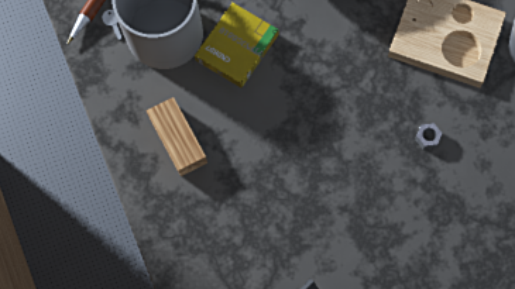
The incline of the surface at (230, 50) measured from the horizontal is 0 deg.
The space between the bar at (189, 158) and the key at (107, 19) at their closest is 104 mm.
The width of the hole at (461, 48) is 48 mm.
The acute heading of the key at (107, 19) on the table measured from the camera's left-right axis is 50 deg.
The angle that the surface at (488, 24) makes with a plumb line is 90 deg.
